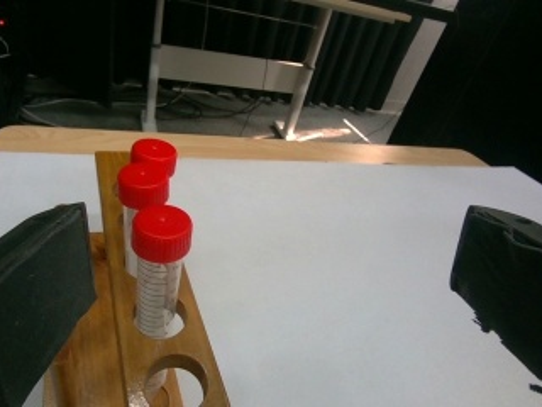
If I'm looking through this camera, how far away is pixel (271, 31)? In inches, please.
It's 81 in away.
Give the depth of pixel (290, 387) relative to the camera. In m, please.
Estimated at 0.23 m.
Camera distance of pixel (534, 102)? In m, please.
1.24 m, roughly.
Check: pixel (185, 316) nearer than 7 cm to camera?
No.
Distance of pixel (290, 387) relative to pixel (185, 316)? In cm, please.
Roughly 11 cm in a straight line.
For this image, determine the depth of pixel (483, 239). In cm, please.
It's about 8 cm away.
